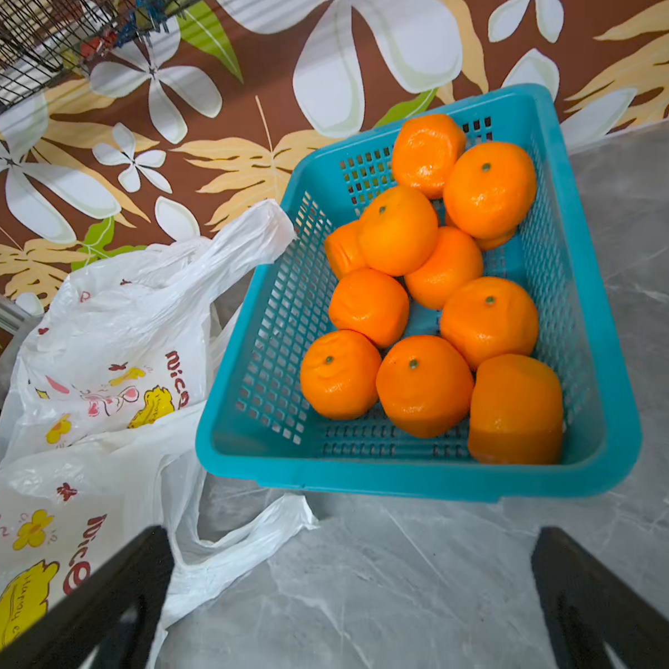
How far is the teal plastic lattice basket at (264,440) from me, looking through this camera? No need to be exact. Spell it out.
thirty centimetres
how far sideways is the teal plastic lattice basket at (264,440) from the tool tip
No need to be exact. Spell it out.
left seven centimetres
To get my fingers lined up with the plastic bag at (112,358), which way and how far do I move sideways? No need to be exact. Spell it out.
left twenty-six centimetres
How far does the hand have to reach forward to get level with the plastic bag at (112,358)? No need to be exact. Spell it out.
twenty-nine centimetres
